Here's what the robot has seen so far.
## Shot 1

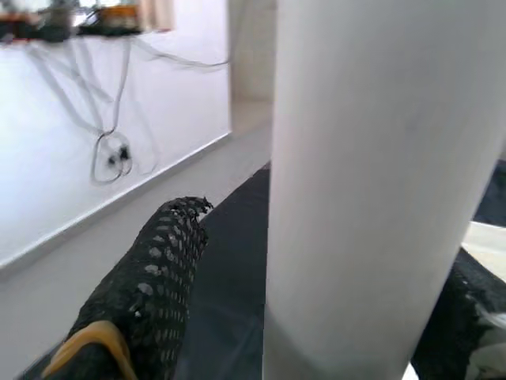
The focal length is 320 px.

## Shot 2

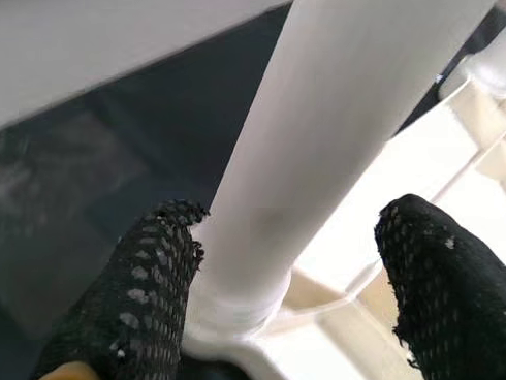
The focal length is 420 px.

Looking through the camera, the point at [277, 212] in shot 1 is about 0.06m away.
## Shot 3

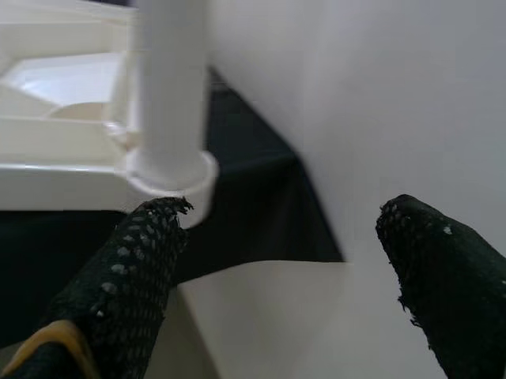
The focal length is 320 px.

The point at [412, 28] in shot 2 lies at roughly 0.08m from the camera.
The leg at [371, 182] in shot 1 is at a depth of 0.05m.
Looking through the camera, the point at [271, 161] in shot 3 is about 0.28m away.
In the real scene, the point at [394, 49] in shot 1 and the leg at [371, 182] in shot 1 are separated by 0.02m, point to point.
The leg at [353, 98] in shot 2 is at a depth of 0.09m.
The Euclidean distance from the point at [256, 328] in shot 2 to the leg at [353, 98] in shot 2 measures 0.12m.
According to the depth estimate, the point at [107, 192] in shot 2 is 0.22m from the camera.
